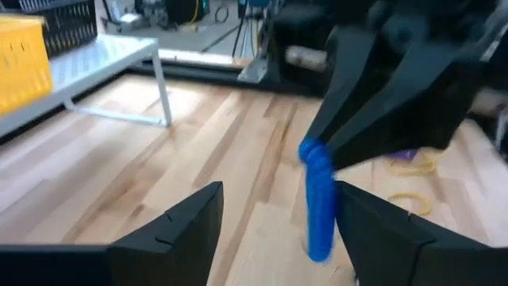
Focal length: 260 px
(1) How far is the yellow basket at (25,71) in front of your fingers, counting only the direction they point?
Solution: That'd be 11.6 cm.
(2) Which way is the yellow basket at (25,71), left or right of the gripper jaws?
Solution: Hmm, left.
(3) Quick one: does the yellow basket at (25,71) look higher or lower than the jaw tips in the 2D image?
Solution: The yellow basket at (25,71) is higher in the 2D image.
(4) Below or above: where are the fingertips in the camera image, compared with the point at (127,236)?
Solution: The fingertips appear above the point at (127,236) in the camera image.
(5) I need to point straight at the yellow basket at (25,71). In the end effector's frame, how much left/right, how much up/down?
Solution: Move the gripper 19.6 cm to the left and 4.1 cm up.
